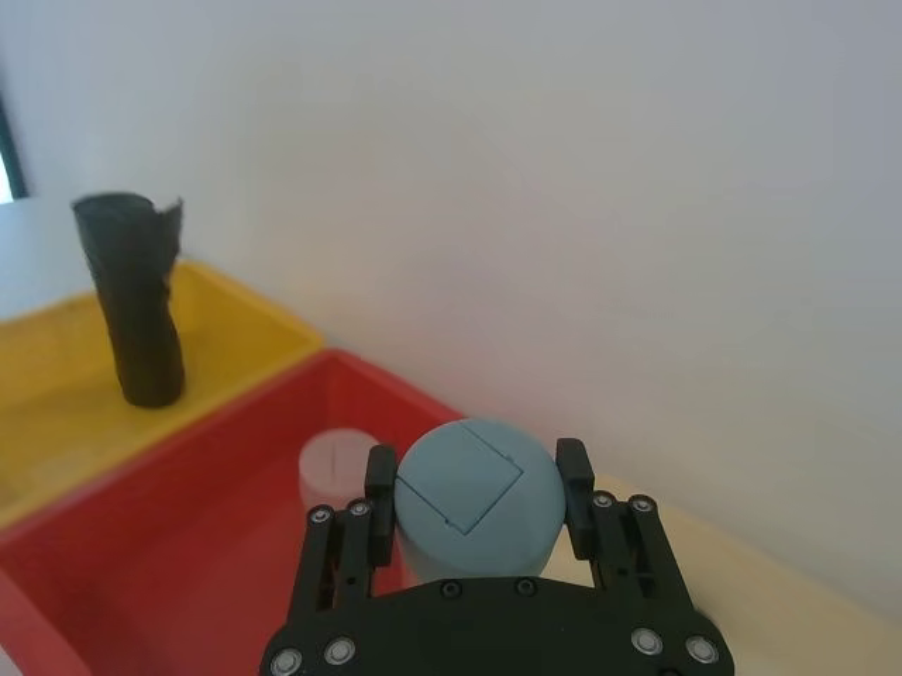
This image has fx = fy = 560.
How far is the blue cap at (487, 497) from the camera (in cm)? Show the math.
True size ≈ 4.6 cm
Edges: (394, 501), (563, 494)
Size in the image = sqrt((563 - 394)^2 + (501 - 494)^2) = 169 px
Distance = focal length * true size / size in the image = 560 * 4.6 / 169 = 15.2 cm
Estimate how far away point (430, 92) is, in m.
0.377
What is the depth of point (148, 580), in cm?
32.0
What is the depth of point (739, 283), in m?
0.325
